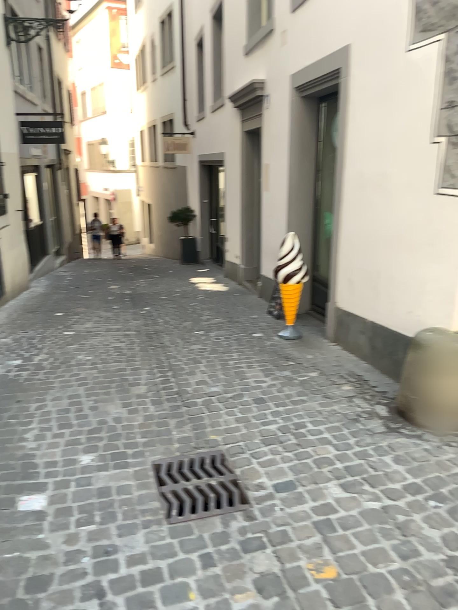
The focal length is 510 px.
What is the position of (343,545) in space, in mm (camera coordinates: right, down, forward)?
(423, 905, 1896)

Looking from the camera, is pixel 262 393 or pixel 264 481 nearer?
pixel 264 481

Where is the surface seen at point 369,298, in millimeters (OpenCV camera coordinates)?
(1003, -38, 3650)

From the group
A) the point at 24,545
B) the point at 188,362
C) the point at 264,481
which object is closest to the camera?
the point at 24,545

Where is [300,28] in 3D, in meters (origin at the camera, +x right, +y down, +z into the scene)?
(0.67, -2.59, 4.80)

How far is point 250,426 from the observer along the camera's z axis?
113 inches

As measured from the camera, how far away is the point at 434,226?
2863 mm

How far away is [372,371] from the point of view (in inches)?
140

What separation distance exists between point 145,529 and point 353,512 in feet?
2.78

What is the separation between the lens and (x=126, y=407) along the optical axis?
3.15m

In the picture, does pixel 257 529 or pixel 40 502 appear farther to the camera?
pixel 40 502

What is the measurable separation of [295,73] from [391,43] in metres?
1.85

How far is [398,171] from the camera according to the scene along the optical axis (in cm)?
318

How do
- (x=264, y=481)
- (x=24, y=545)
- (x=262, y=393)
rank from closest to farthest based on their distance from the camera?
(x=24, y=545)
(x=264, y=481)
(x=262, y=393)

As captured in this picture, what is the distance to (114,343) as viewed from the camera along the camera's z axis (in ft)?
15.0

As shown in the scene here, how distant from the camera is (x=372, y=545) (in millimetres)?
1889

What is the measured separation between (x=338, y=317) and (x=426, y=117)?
6.08ft

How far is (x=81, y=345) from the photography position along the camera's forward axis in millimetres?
4504

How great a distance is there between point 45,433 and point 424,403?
2.05m

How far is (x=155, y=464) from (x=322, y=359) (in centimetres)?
178

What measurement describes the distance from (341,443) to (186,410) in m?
0.98

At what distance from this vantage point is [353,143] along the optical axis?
377 cm

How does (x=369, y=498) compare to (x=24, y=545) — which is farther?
(x=369, y=498)
